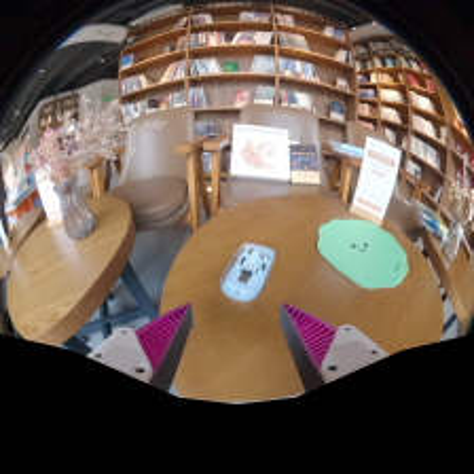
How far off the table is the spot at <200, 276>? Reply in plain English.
Measured up from the table, the spot at <200, 276> is at 0.0 in.
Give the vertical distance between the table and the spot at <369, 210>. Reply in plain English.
Measured up from the table, the spot at <369, 210> is at 1.0 in.
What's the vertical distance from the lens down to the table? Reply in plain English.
The lens's height over the table is 8.6 in.
